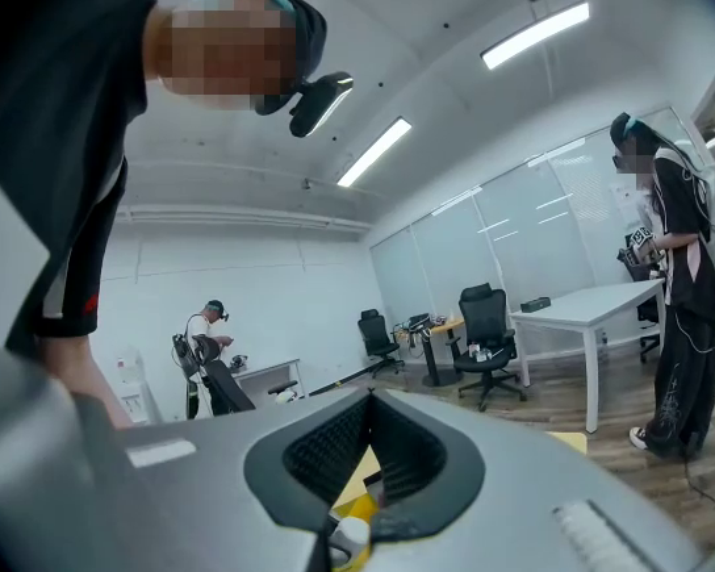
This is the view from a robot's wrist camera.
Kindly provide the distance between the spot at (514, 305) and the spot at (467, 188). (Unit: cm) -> The distance from the spot at (514, 305) to the spot at (467, 188) is 161.6 cm.
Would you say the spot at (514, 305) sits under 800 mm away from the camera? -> no
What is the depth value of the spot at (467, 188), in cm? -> The estimated depth of the spot at (467, 188) from the camera is 225.2 cm.
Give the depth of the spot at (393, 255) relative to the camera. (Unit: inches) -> The spot at (393, 255) sits 133.0 in from the camera.
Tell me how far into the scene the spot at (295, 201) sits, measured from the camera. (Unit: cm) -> Relative to the camera, the spot at (295, 201) sits at a depth of 324.4 cm.
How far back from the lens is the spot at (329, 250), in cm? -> The spot at (329, 250) lies at roughly 353.5 cm from the camera.
